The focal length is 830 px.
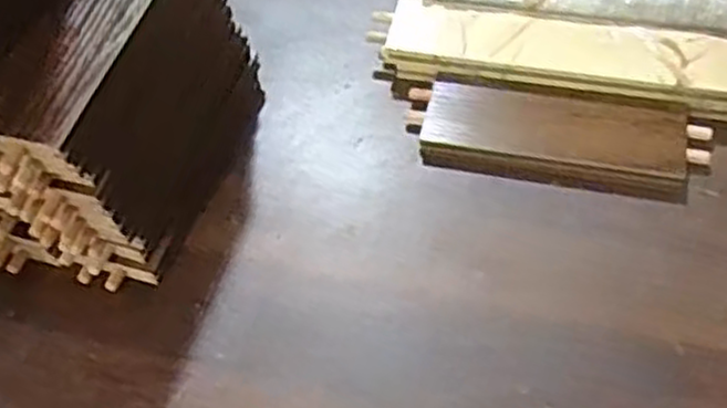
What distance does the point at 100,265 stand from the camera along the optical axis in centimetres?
52.4

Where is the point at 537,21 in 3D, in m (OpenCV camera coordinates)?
(0.125, -0.131, 0.593)

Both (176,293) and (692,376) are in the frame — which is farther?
(176,293)

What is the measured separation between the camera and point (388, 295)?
51.7 cm

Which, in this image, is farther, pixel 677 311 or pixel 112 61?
pixel 677 311

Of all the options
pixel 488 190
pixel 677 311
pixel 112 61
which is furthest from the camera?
pixel 488 190

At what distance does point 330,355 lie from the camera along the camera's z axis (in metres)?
0.502

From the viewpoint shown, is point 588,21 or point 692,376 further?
point 588,21

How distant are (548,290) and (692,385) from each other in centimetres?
9.8

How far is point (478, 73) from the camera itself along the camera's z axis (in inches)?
22.93

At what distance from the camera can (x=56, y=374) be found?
1.648 ft

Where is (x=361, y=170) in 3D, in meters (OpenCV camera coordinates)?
(-0.002, -0.023, 0.573)

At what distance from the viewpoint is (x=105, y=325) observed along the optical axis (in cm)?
52.1

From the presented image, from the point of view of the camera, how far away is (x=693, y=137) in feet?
1.825

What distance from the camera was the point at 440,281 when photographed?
0.519 meters

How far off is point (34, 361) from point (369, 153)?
25.3 cm

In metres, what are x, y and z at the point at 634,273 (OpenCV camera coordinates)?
(0.169, 0.044, 0.516)

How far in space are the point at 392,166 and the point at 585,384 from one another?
0.634 ft

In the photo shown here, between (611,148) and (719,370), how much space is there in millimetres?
155

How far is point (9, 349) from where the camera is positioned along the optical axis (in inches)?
20.13

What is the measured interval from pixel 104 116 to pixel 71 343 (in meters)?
0.155

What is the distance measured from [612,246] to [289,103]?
249 millimetres

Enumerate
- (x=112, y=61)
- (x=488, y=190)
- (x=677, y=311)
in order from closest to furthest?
(x=112, y=61), (x=677, y=311), (x=488, y=190)
